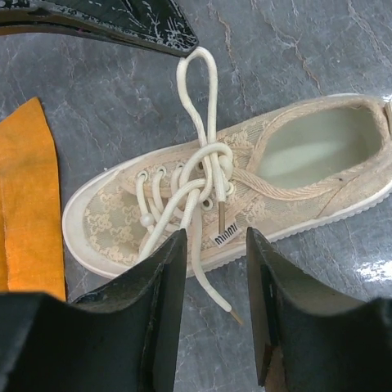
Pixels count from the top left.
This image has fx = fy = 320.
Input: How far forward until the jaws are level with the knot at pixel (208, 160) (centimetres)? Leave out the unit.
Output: 5
